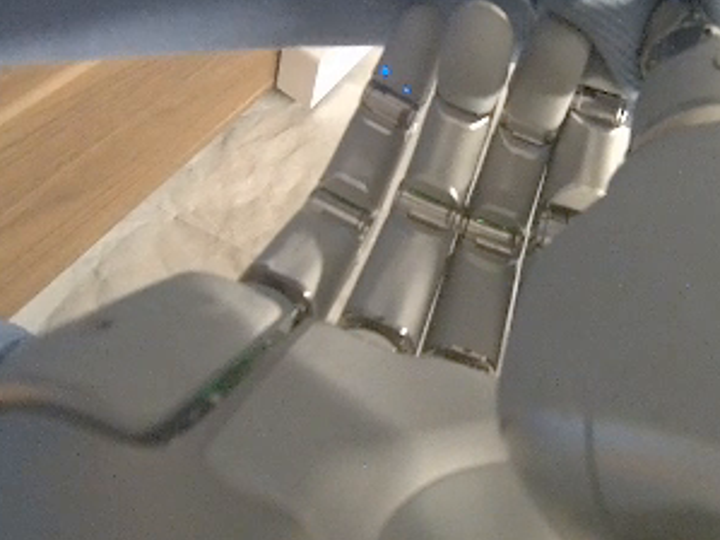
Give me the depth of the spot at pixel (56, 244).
18 inches
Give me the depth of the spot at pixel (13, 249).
17 inches
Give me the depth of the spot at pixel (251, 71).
22 inches
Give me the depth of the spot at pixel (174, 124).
20 inches
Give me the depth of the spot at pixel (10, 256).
17 inches
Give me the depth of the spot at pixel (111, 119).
17 inches
